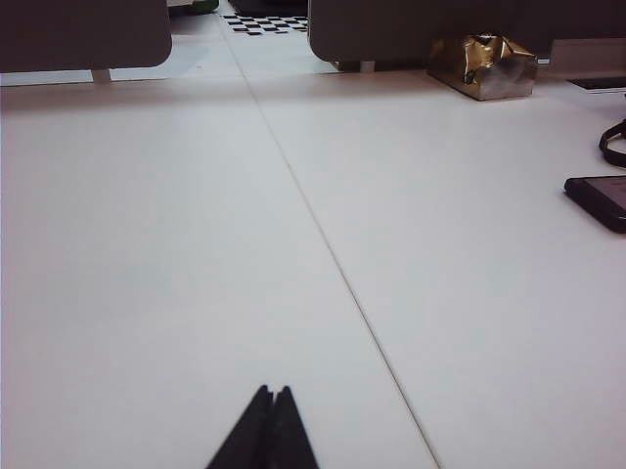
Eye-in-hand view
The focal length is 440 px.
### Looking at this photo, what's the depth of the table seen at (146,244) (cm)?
34.1 centimetres

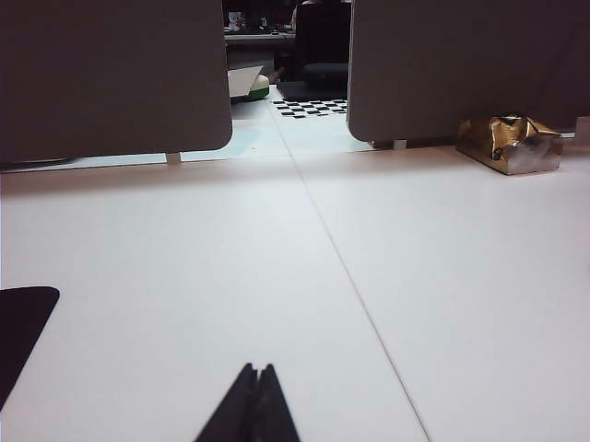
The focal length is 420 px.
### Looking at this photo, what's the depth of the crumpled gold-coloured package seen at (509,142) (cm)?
67.2 centimetres

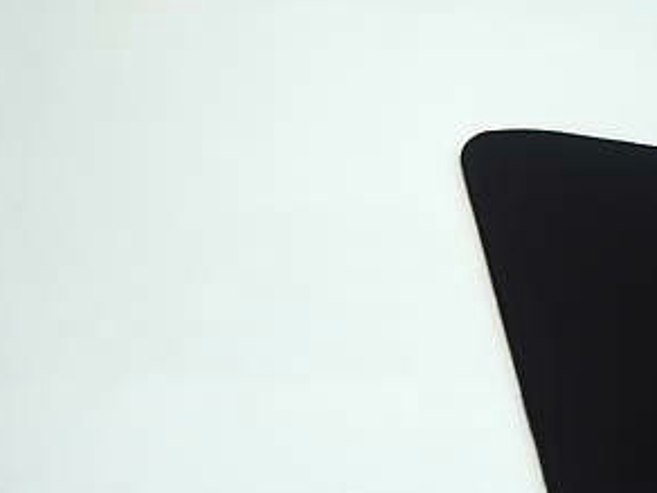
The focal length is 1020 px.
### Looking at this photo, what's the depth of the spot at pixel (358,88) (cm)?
44.5 centimetres

